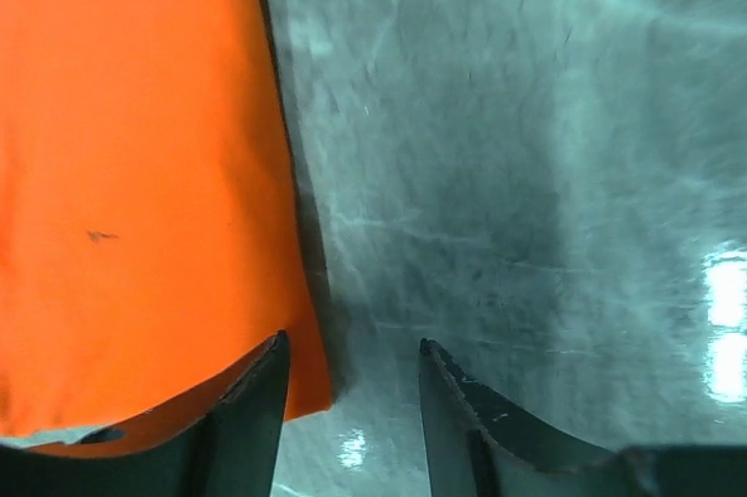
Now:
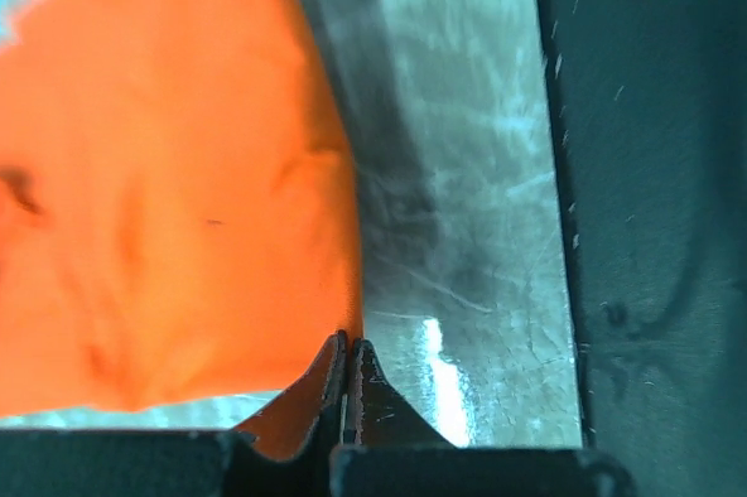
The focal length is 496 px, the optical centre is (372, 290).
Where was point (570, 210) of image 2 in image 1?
out of view
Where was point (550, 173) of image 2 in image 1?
out of view
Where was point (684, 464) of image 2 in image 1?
out of view
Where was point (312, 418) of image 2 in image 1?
on the gripper
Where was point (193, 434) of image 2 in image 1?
on the gripper
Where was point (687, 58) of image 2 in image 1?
out of view
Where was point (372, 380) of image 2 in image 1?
on the gripper
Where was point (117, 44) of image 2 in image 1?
out of view
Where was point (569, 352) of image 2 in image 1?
out of view
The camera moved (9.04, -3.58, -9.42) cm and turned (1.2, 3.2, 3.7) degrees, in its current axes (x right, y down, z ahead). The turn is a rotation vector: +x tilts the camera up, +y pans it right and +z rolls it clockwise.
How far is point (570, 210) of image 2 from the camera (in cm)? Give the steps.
Match in image 1: out of view, so can't triangulate
Depth ≈ 18.4 cm
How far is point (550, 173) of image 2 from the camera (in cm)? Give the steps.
Match in image 1: out of view, so can't triangulate
Depth ≈ 18.5 cm
